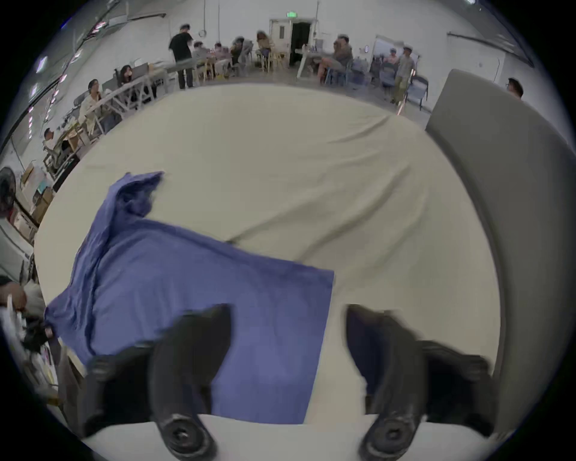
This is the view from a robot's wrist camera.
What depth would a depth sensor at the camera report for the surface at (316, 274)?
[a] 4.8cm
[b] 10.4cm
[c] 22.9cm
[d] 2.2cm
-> [c] 22.9cm
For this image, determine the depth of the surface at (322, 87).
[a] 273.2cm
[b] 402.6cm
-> [a] 273.2cm
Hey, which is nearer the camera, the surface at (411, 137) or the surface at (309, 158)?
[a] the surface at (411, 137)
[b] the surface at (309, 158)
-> [b] the surface at (309, 158)
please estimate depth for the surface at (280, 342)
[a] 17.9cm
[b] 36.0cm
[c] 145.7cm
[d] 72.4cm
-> [a] 17.9cm
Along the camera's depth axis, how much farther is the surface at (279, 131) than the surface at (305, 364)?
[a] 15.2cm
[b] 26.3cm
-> [b] 26.3cm
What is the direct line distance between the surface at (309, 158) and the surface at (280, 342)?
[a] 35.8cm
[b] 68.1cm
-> [a] 35.8cm
